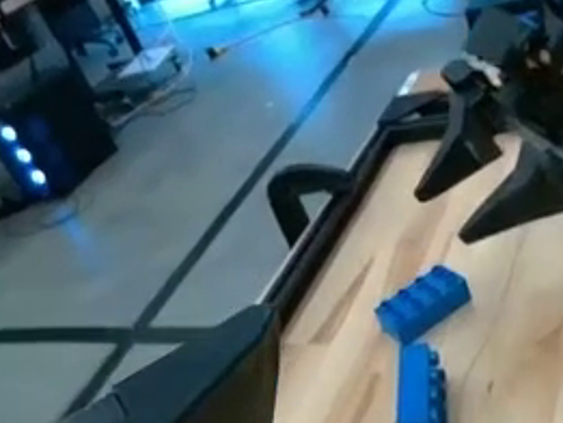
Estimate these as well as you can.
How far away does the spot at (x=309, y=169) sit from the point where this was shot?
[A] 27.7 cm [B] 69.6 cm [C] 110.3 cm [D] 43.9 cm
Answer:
B
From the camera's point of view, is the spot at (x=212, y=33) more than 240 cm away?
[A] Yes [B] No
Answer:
A
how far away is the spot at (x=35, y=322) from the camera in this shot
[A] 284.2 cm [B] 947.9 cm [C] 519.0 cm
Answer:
A
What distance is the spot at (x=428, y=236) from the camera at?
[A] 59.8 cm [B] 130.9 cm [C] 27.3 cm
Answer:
A
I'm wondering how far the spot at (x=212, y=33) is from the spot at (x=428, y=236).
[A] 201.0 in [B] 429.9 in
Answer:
A
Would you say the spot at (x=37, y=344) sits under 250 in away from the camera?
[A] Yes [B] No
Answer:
A
